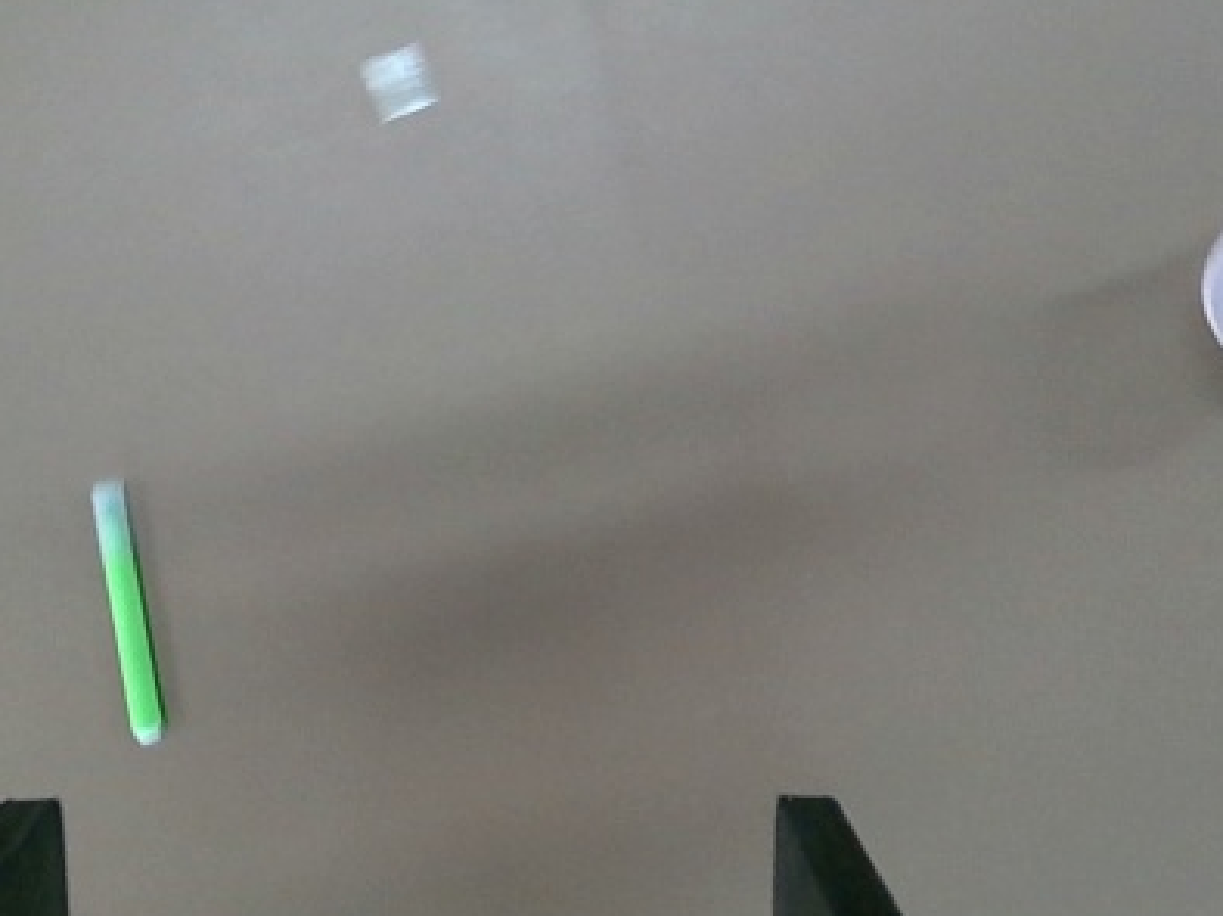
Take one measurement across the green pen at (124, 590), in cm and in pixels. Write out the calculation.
Real size ≈ 13.7 cm
Edges: (105, 481), (152, 744)
Apparent size = sqrt((152 - 105)^2 + (744 - 481)^2) = 267 px
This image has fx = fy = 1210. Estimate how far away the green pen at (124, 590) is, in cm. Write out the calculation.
Depth = focal length * real size / apparent size = 1210 * 13.7 / 267 = 62.1 cm
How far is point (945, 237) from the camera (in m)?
0.566
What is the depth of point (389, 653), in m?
0.604
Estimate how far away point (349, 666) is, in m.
0.606
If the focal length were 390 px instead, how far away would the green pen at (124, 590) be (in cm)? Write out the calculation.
Depth = focal length * real size / apparent size = 390 * 13.7 / 267 = 20.0 cm
